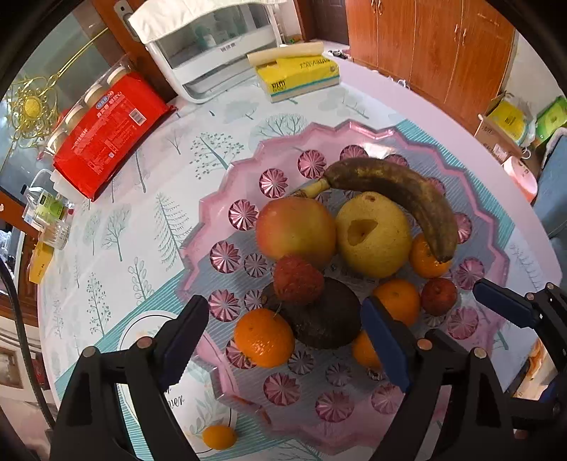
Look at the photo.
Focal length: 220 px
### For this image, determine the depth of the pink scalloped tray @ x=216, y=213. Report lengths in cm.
18.6 centimetres

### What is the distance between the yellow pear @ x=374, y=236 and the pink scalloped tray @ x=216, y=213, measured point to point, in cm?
13.2 centimetres

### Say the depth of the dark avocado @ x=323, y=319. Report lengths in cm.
14.1 centimetres

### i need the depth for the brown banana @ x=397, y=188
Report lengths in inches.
6.1 inches

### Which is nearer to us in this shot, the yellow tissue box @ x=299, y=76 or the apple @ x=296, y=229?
the apple

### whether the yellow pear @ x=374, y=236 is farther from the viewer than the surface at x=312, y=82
no

